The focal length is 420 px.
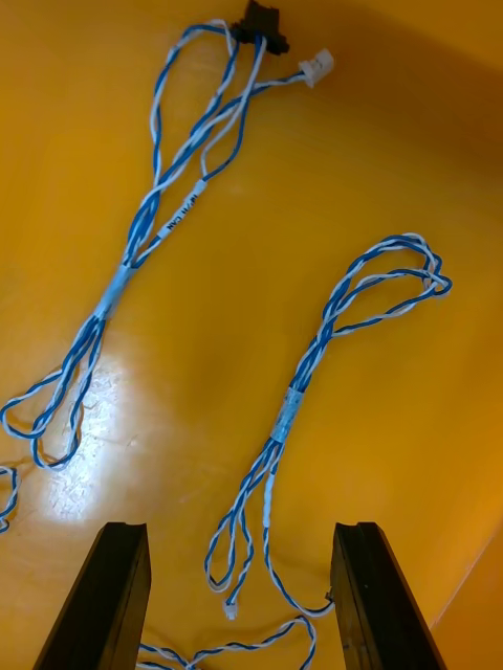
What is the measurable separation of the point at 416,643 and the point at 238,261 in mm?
99

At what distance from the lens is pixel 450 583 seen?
0.555ft

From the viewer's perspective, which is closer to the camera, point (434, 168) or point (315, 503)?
point (434, 168)

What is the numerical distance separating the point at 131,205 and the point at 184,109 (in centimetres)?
3.0

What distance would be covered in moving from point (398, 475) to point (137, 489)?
0.095m

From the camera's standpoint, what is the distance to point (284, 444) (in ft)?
0.469

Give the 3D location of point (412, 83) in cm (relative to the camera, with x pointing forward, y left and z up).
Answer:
(11.4, -4.7, 7.0)

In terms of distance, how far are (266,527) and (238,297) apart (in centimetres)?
8.8

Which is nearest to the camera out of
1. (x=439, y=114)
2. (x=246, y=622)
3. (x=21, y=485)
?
(x=439, y=114)

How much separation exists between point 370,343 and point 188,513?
0.295 ft

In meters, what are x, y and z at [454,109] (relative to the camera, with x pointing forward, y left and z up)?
(0.117, -0.060, 0.064)

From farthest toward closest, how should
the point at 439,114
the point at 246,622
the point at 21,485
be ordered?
the point at 246,622 → the point at 21,485 → the point at 439,114

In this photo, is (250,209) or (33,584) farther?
(33,584)

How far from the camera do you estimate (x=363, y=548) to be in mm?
93

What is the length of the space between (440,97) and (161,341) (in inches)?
4.28

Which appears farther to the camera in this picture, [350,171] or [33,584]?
[33,584]

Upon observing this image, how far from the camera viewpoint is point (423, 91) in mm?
115

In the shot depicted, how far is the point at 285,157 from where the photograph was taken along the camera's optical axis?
0.389 ft

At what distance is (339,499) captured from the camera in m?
0.154

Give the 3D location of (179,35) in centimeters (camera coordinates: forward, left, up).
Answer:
(10.8, 1.7, 7.9)

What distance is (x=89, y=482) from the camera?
0.146 meters

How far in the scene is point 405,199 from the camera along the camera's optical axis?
124 mm

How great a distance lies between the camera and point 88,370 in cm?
13.3
